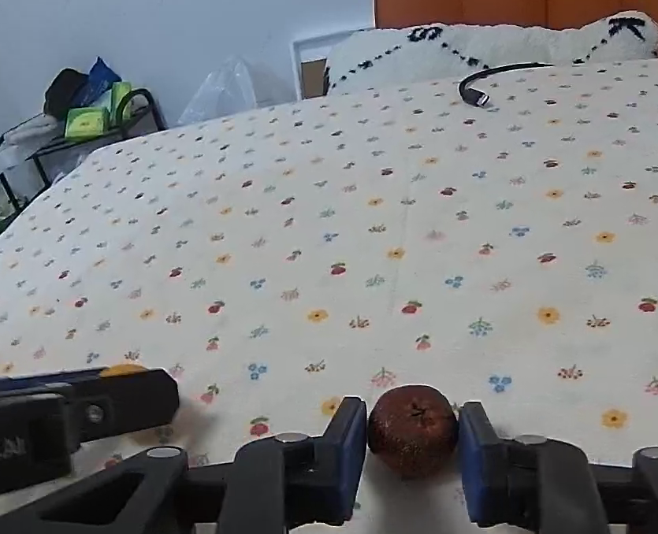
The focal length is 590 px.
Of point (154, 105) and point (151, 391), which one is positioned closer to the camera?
point (151, 391)

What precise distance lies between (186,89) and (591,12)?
4.494 feet

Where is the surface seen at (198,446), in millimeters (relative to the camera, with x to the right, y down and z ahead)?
(-46, 60, 190)

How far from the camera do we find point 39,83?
1847mm

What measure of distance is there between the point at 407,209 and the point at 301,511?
202mm

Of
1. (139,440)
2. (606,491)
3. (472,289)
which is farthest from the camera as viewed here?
(472,289)

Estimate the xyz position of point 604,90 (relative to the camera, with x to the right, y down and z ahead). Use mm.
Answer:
(176, -117, 342)

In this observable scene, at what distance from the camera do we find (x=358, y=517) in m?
0.153

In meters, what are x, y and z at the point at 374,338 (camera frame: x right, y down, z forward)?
(0.016, 0.026, 0.211)

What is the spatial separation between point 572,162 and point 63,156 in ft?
6.056

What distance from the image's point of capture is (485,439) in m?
0.102

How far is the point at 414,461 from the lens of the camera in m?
0.140

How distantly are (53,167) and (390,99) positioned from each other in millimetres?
1766

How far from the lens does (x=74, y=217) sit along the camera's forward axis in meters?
0.390

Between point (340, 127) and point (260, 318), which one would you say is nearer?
point (260, 318)

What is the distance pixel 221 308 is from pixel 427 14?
68.0 cm

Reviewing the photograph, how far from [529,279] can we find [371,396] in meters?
0.076

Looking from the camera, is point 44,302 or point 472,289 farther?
point 44,302

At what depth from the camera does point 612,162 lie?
0.268m

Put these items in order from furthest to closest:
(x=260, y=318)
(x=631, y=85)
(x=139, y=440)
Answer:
(x=631, y=85) > (x=260, y=318) > (x=139, y=440)

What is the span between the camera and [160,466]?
0.087 m

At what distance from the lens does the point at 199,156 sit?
1.370ft

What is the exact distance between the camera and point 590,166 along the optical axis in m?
0.268
